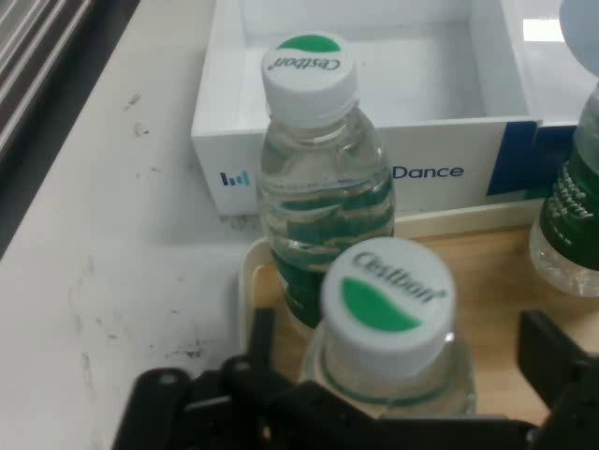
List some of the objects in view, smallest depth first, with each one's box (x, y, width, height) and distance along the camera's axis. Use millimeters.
1. clear plastic water bottle: [300, 238, 175, 180]; 148 mm
2. clear plastic water bottle: [258, 33, 136, 300]; 216 mm
3. clear plastic water bottle: [530, 86, 69, 211]; 300 mm
4. wooden tray: [240, 201, 359, 223]; 357 mm
5. white cardboard box: [192, 0, 403, 215]; 430 mm

